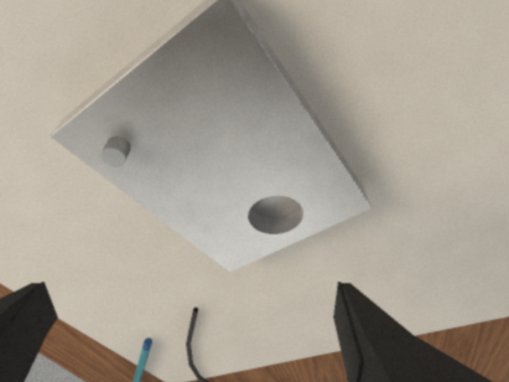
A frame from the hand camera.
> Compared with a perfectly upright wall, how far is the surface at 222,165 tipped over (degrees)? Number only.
90
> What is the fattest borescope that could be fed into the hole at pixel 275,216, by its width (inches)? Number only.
1.3
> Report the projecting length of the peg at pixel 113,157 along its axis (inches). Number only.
0.4
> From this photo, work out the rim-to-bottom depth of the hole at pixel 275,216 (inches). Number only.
0.6
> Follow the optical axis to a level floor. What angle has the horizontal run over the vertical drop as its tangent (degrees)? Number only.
42
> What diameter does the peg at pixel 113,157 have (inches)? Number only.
0.4
